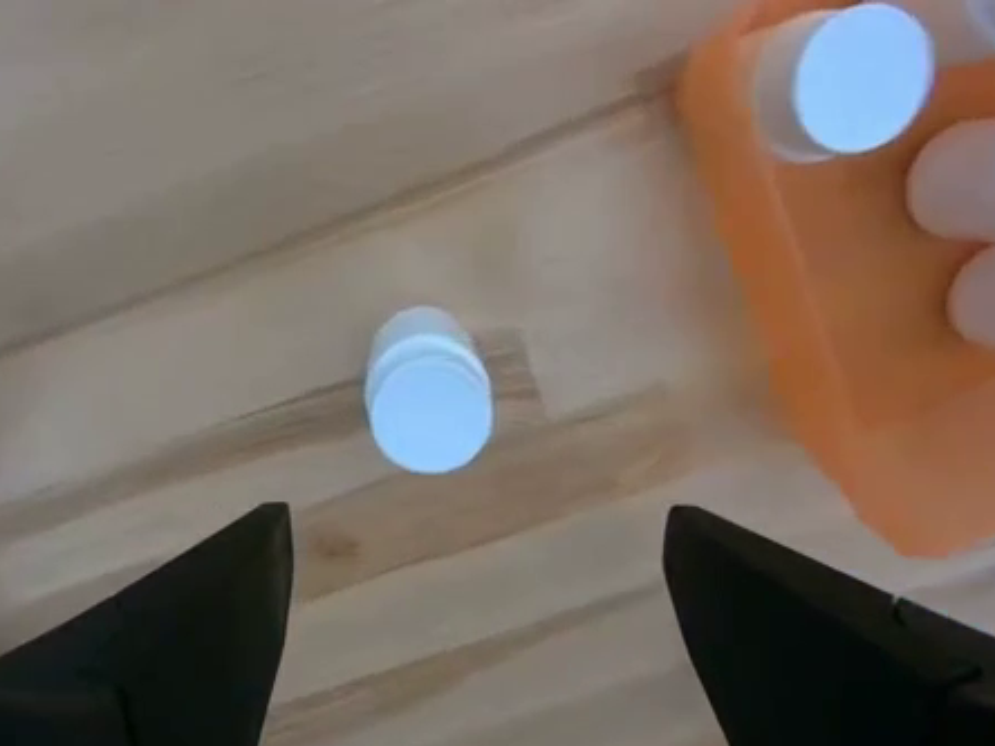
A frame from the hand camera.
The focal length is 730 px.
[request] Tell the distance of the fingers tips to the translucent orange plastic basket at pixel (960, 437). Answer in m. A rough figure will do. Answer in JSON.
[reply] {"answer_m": 0.29}
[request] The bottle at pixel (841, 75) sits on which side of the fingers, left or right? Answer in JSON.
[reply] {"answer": "right"}
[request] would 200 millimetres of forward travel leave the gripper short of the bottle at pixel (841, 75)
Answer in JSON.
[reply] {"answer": false}
